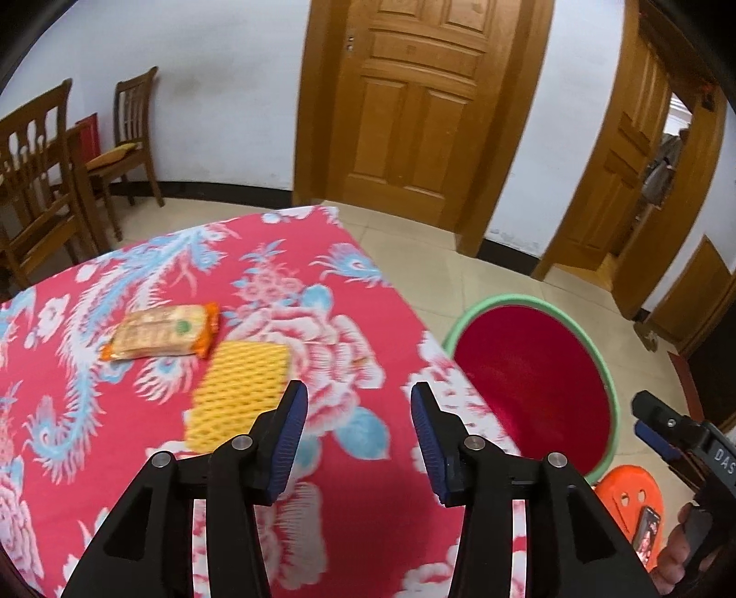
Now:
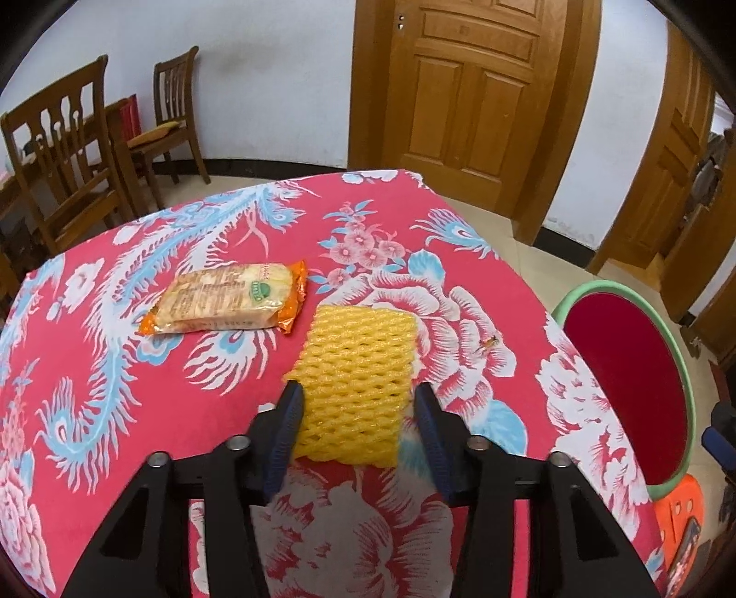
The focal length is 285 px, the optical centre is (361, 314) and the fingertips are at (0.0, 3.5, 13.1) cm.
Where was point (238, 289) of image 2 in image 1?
[168, 325]
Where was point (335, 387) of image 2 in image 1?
[227, 400]
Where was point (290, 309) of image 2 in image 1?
[204, 340]
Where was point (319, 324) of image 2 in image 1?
[219, 355]
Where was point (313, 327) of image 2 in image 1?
[215, 357]
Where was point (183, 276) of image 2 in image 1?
[131, 313]
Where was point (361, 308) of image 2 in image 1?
[250, 342]
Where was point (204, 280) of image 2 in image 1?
[145, 318]
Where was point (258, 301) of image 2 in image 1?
[182, 335]
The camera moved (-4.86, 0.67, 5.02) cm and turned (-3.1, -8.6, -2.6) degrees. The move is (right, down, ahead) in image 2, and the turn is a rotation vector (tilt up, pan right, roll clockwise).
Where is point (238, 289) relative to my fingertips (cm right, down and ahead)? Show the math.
Match in image 1: (168, 325)
Lens distortion: too large to triangulate
Depth ≈ 14.9 cm
Right of the camera ≈ -7.0 cm
Down from the camera ≈ -1.4 cm
From the fingertips = (right, down, depth) − fingertips = (-7.0, -1.4, 14.9) − (0.0, 3.5, 13.1) = (-7.0, -4.9, 1.8) cm
Would closing now pinch that exact spot? no
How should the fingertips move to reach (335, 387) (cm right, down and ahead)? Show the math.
Match in image 1: (227, 400)
Lens distortion: too large to triangulate
Depth ≈ 13.0 cm
Right of the camera = (x − centre x) × depth ÷ focal length = (335 − 361) × 13.0 ÷ 285 = -1.2 cm
Down from the camera = (y − centre y) × depth ÷ focal length = (387 − 314) × 13.0 ÷ 285 = 3.3 cm
From the fingertips = (right, down, depth) − fingertips = (-1.2, 3.3, 13.0) − (0.0, 3.5, 13.1) = (-1.2, -0.2, -0.1) cm
Would closing now pinch that exact spot? yes
